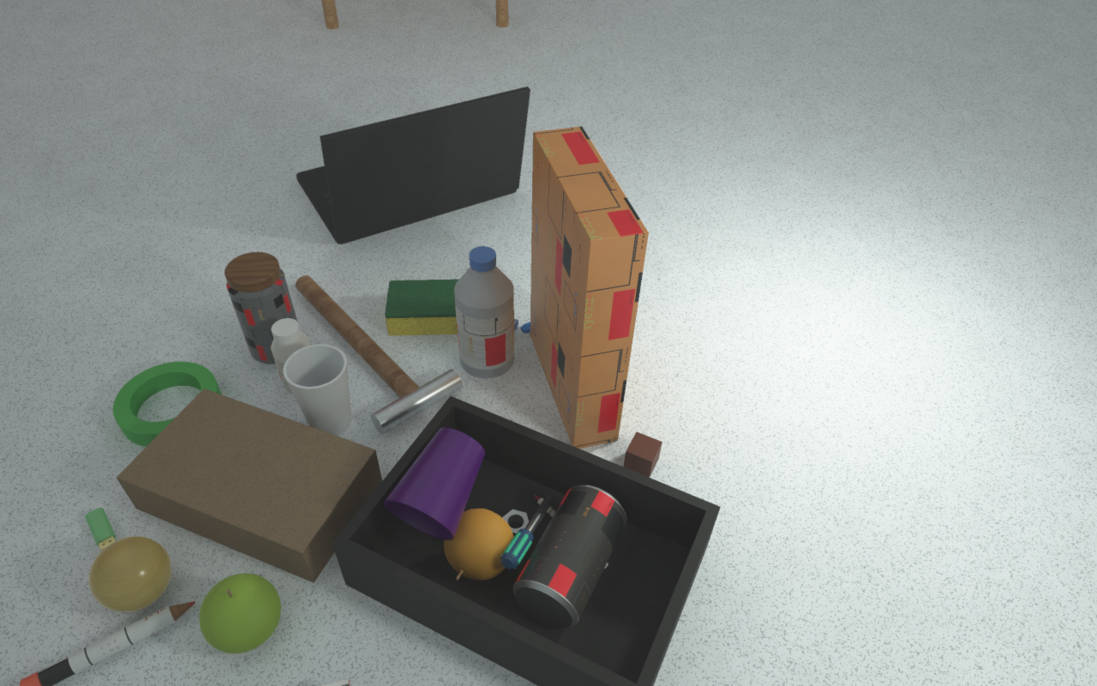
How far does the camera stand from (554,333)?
2.730 ft

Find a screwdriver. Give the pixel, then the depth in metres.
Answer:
[524,538], 0.697 metres

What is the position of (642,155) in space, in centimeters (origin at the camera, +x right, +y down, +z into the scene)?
(16.5, -32.9, 130.9)

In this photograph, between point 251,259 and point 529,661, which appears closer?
point 529,661

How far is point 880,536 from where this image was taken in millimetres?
776

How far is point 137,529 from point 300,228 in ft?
1.709

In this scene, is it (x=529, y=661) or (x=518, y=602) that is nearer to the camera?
(x=529, y=661)

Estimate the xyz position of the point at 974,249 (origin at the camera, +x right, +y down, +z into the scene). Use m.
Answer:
(0.650, -0.143, 1.139)

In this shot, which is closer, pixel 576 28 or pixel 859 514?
pixel 859 514

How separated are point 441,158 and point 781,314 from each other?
526 millimetres

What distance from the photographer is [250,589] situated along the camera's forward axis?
2.138ft

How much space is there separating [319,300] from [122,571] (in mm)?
418

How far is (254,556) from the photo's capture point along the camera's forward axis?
0.735 meters

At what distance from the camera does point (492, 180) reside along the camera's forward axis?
3.814 ft

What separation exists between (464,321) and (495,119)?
36.1 cm

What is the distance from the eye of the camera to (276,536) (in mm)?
693

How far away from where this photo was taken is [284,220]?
114.2cm

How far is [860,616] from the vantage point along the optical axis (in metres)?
0.713
